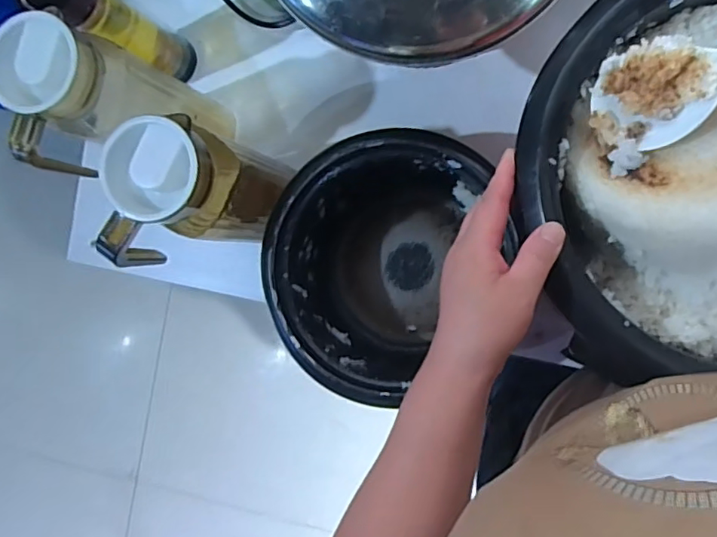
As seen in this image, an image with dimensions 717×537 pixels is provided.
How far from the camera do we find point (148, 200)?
0.42m

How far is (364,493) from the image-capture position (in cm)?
35.1

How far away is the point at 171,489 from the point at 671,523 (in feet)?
5.15

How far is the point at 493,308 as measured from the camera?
32.3 cm

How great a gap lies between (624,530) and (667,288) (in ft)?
0.74

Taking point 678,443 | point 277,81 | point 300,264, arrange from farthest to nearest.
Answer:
1. point 277,81
2. point 300,264
3. point 678,443

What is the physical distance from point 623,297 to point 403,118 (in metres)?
0.31

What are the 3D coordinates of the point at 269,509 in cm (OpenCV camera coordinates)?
(-24.4, 67.3, 160.1)

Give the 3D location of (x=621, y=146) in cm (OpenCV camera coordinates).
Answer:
(17.1, -7.9, 34.1)

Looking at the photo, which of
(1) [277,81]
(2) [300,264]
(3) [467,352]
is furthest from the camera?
(1) [277,81]

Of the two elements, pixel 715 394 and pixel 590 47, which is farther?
pixel 590 47

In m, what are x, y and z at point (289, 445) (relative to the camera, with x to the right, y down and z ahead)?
(-0.193, 0.504, 1.621)

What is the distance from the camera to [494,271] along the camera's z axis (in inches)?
12.93

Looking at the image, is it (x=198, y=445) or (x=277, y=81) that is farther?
(x=198, y=445)

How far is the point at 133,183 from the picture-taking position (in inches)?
16.27

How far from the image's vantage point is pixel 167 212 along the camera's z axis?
0.41 meters

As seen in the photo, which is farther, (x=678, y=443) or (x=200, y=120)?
(x=200, y=120)

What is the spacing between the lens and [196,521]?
156.9 cm

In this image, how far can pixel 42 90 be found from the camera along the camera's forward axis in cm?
43.6

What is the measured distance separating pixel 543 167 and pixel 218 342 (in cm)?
136.5

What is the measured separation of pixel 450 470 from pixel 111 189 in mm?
304

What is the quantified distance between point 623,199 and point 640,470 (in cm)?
18.5

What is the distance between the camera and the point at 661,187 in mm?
330
